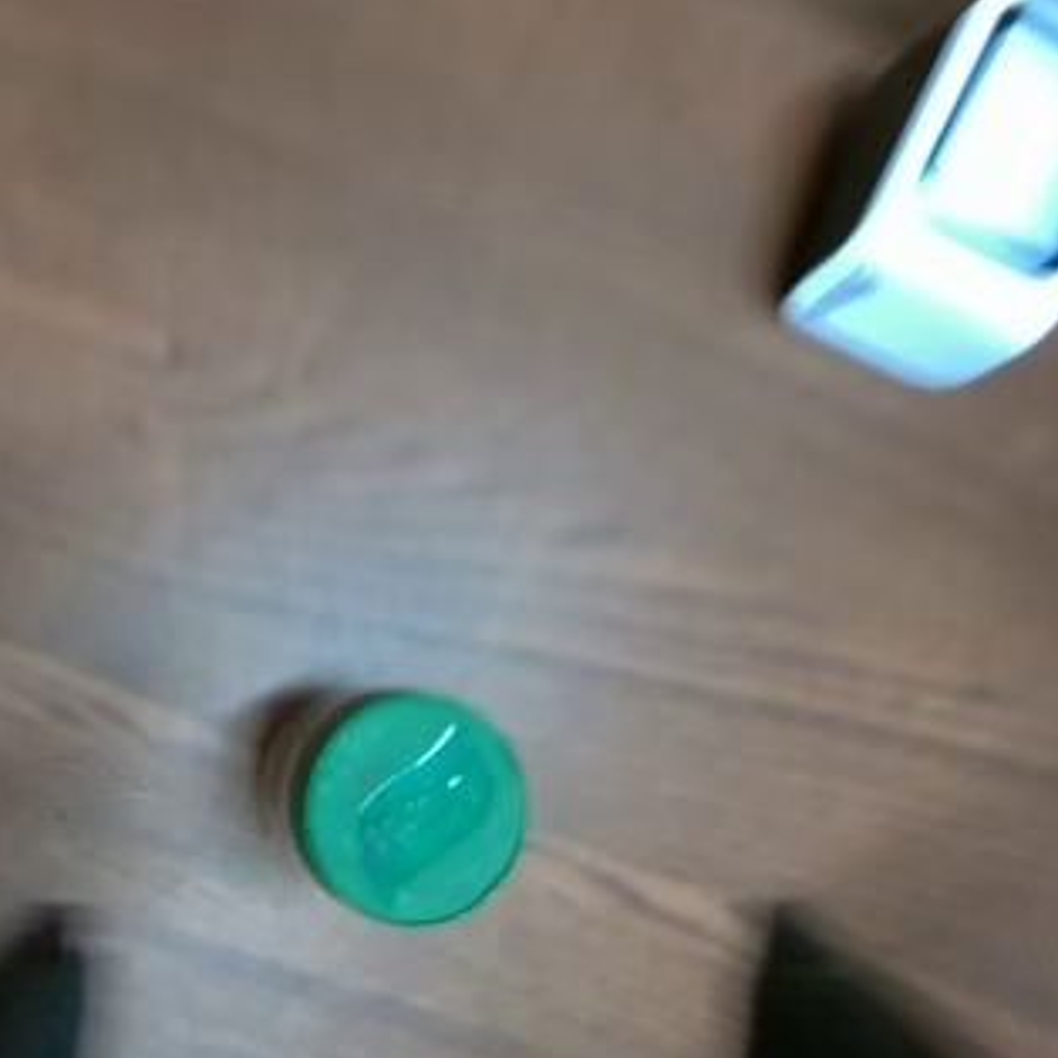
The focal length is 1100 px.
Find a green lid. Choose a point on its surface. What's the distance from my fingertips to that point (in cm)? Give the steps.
Where the fingertips would meet: at (356, 963), depth ≈ 9.5 cm
Green lid: at (412, 803), depth ≈ 30.5 cm
Ahead = object depth − fingertip depth = 30.5 − 9.5 = 21.0 cm
Right of the fingertips ≈ 1.4 cm
Down from the fingertips ≈ 3.0 cm
Total distance = √(ahead² + right² + down²) = √(21.0² + 1.4² + 3.0²) = 21.3 cm
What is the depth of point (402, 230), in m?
0.41
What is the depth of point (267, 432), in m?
0.39
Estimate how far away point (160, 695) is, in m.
0.38
